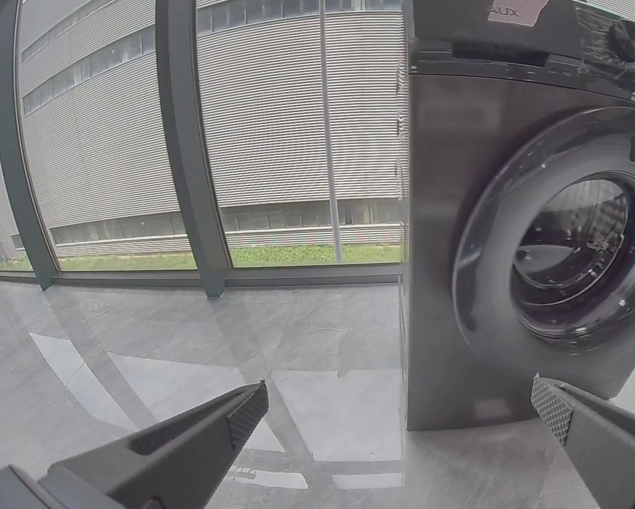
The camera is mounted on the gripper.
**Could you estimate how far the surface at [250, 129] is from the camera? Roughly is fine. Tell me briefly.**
I'd say 108cm.

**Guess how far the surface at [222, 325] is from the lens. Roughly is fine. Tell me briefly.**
About 108cm from the camera.

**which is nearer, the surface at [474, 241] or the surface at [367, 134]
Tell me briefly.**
The surface at [474, 241] is the nearer one.

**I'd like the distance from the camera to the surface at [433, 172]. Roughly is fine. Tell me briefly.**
31cm or so.

